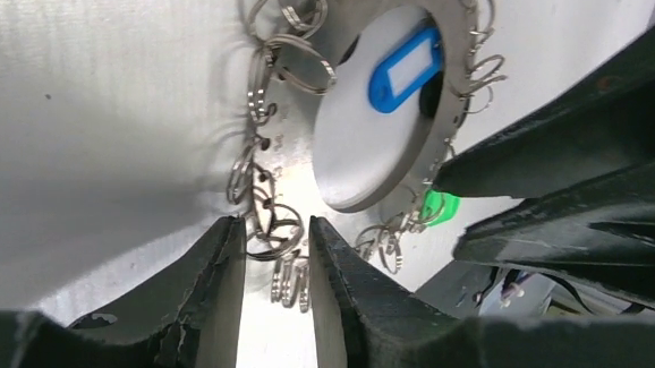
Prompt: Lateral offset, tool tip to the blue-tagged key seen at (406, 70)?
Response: 5.5 cm to the right

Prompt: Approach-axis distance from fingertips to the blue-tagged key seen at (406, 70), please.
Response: roughly 8.1 cm

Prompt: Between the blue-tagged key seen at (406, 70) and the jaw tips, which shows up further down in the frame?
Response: the jaw tips

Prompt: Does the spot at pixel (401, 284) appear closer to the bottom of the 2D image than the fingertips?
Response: yes

